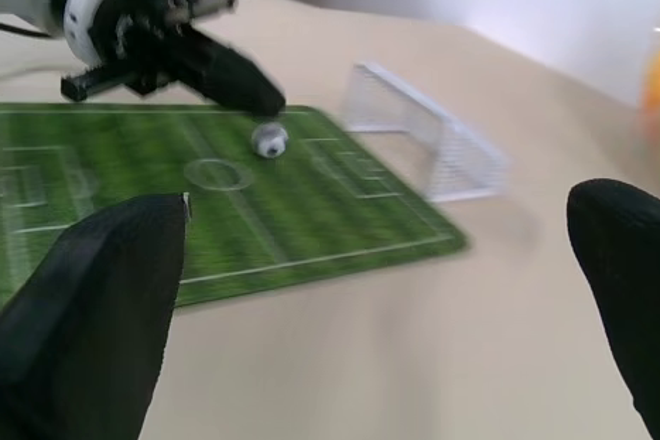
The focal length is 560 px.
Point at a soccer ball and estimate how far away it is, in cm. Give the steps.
Location: (270, 140)
Opposite edges: (250, 140), (287, 140)
Apparent span = 287 - 250 = 37 px
Actual span: about 2.4 cm
Depth = focal length * actual span / apparent span = 560 * 2.4 / 37 = 36.3 cm
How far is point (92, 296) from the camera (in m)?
0.067
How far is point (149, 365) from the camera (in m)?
0.082
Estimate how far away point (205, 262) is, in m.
0.252
